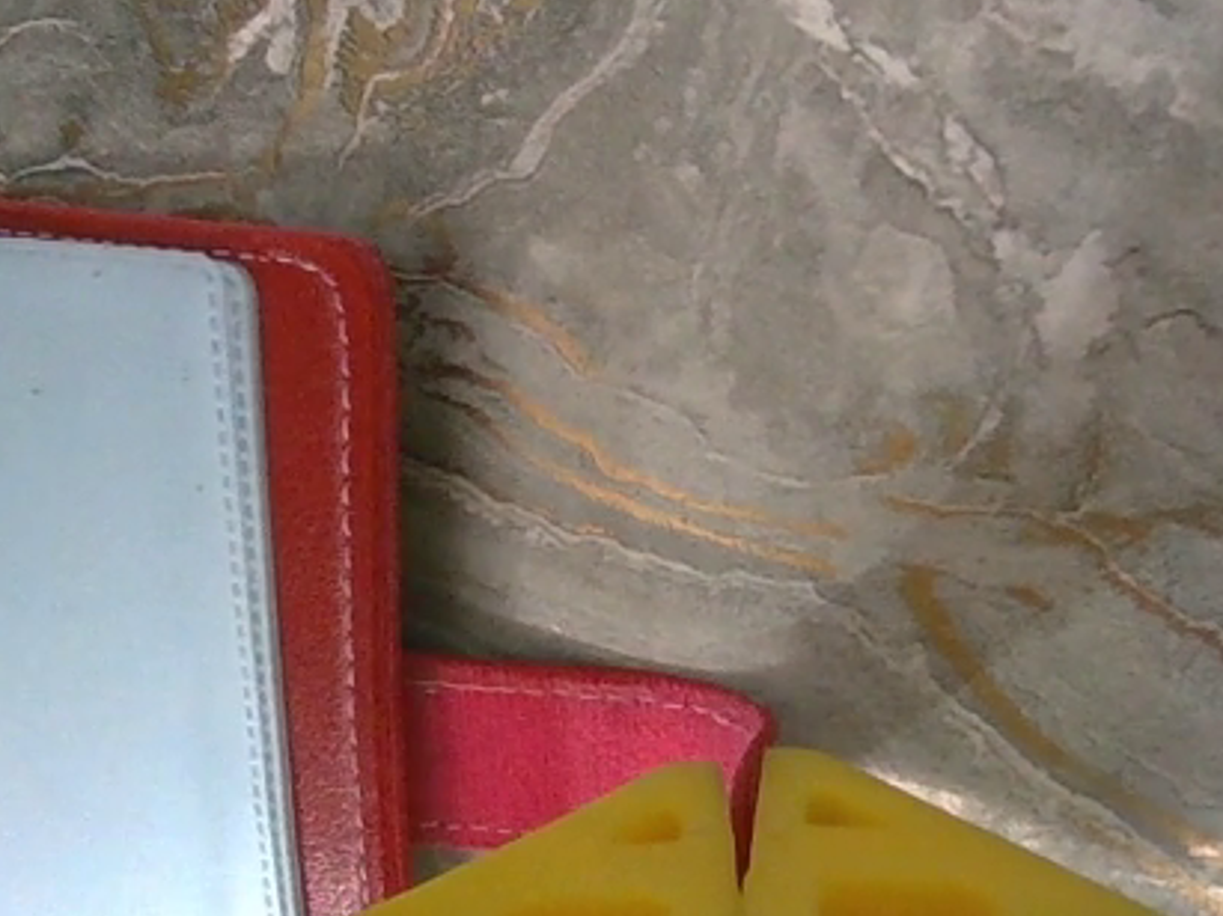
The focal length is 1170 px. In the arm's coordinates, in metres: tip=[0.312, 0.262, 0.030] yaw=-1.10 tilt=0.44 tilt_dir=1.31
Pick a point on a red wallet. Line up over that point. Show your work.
Red wallet: at (435, 750)
Spot straight below the gripper: (792, 741)
Error right in the picture ~ -0.036 m
Error up in the picture ~ -0.005 m
Picture right, in the arm's axes = (cos(yaw), sin(yaw)) = (cos(-1.10), sin(-1.10)) = (0.454, -0.891)
Picture up, in the arm's axes = (-sin(yaw), cos(yaw)) = (0.891, 0.454)
Move = error right * picture right + error up * picture up = -0.036 * (0.454, -0.891) + (-0.005) * (0.891, 0.454) = (-0.021, 0.030) m
Target = tip + move = (0.312, 0.262) + (-0.021, 0.030) = (0.291, 0.292) m
Distance to move = sqrt((-0.021)**2 + 0.030**2) = 0.037 m
Lined up before the move (within 0.02 m)? 0.037 >= 0.02, so no
